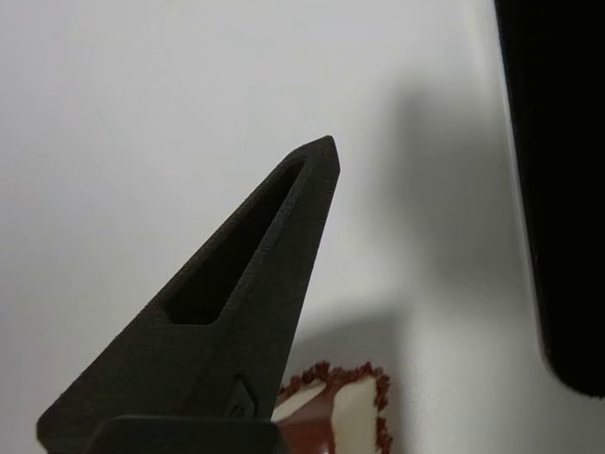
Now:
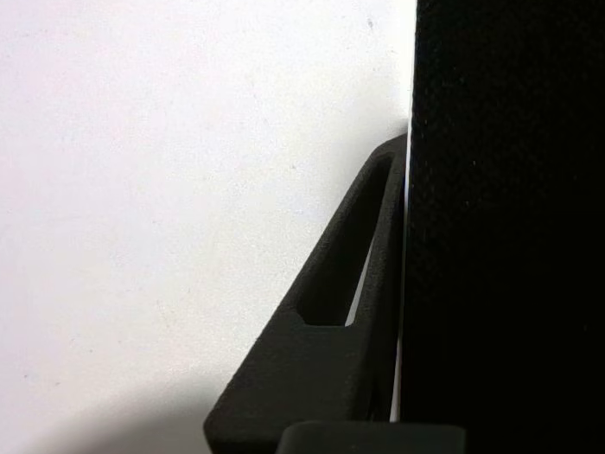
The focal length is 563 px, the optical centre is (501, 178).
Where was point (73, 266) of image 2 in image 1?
hidden
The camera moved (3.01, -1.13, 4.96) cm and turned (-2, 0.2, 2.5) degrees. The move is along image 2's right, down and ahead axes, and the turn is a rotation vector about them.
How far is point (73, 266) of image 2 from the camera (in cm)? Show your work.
Same point in image 1: hidden, so can't triangulate
Depth by eye ≈ 12.9 cm
